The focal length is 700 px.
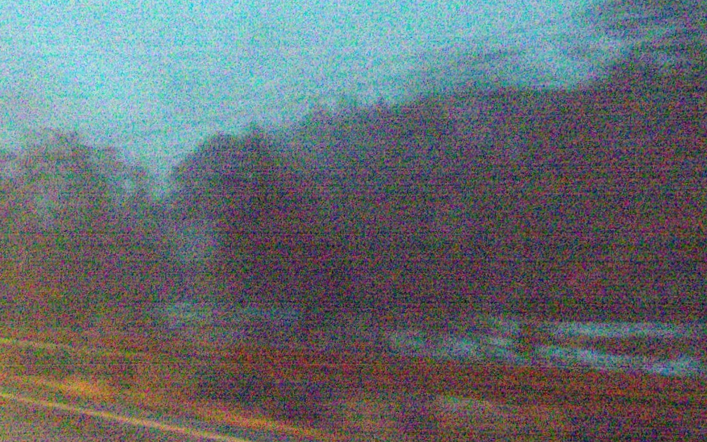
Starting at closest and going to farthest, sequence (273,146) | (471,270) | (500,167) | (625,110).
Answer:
(625,110)
(500,167)
(471,270)
(273,146)

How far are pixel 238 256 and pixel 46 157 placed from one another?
68.6 feet

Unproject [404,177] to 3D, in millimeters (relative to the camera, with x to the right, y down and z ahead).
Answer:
(2132, -1813, 31453)

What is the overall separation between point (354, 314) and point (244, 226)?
34.0ft

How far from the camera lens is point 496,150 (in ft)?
99.8

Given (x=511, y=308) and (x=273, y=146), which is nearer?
(x=511, y=308)

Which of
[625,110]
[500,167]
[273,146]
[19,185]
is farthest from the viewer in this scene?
[19,185]

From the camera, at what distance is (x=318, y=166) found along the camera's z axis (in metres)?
37.1

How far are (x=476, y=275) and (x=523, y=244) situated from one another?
322 cm

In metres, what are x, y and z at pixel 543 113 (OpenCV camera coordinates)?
(6.42, -3.56, 25.77)

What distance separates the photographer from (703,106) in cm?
2191

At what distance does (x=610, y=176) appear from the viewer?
24216 mm

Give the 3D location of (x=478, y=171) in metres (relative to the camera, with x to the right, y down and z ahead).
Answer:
(4.93, -1.89, 29.53)

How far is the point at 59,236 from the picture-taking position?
4818 cm

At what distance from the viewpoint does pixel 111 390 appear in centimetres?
3613

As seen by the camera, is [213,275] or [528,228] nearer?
[528,228]

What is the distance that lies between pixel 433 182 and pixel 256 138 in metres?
11.4

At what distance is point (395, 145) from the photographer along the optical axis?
1142 inches

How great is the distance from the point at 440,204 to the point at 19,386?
26.9 m

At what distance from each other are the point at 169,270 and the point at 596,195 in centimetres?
3712

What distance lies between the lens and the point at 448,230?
117 feet

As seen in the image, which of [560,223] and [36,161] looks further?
[36,161]

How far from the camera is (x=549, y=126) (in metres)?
25.7
